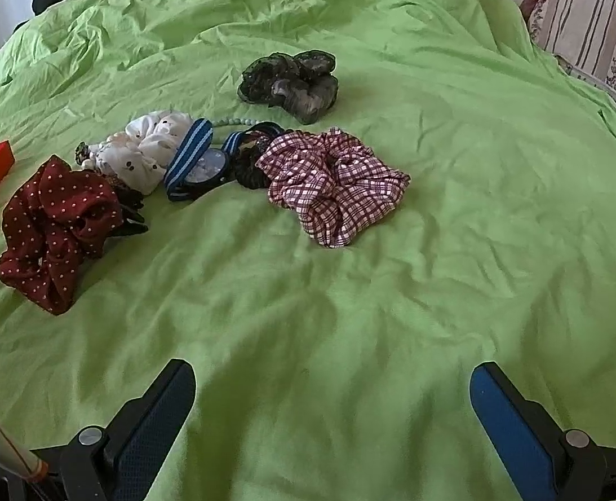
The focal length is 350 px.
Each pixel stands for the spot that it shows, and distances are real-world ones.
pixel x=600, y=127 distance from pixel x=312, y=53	37.1 centimetres
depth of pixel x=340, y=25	47.6 centimetres
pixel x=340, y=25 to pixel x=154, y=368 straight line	54.9 centimetres
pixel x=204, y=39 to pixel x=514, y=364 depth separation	34.6 centimetres
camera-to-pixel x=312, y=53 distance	31.2 centimetres
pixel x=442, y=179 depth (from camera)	23.3 centimetres
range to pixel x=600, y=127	30.6 centimetres
